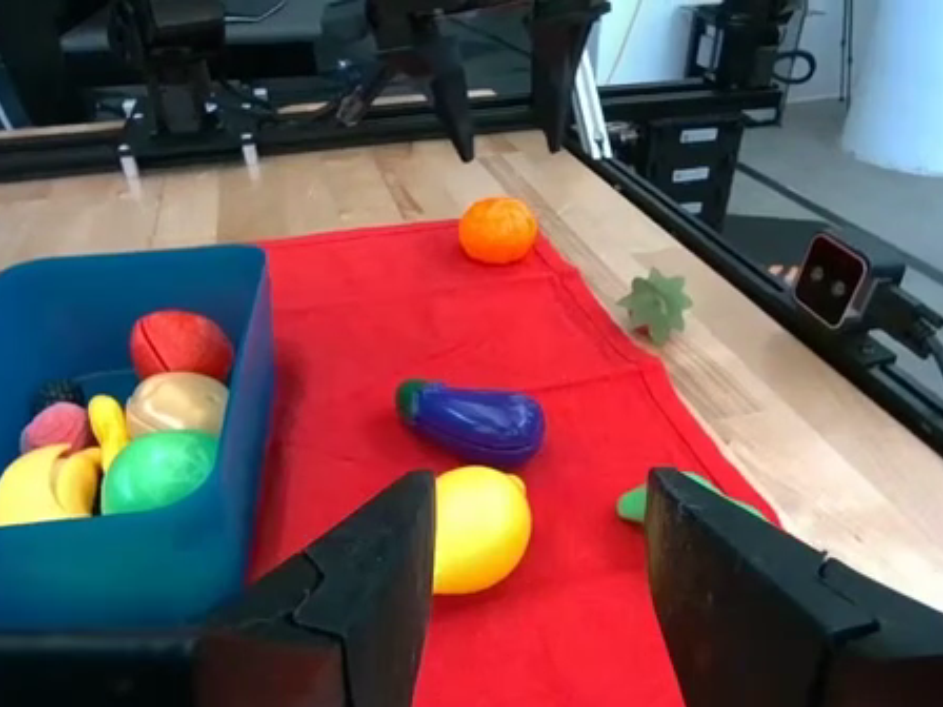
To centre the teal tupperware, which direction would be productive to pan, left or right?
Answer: Left.
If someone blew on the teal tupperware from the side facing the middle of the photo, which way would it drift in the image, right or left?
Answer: Left.
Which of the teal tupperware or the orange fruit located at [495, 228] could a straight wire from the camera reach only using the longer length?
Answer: The orange fruit.
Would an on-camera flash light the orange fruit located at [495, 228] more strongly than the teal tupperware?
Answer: No.
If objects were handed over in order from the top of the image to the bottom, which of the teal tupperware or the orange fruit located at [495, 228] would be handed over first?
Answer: The orange fruit.
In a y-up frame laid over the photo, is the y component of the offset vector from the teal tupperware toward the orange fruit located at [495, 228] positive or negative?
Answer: Positive.
